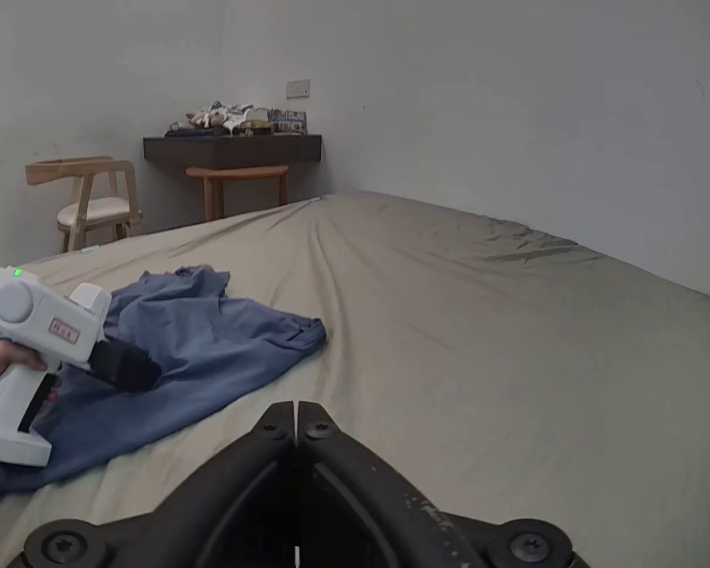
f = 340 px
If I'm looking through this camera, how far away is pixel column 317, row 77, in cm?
146.6 cm

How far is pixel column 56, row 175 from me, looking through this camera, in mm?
887 mm

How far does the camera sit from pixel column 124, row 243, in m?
0.736 m

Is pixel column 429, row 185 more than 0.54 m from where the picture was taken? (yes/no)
yes

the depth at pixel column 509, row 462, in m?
0.305 m

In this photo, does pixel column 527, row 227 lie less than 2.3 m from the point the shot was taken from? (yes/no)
yes

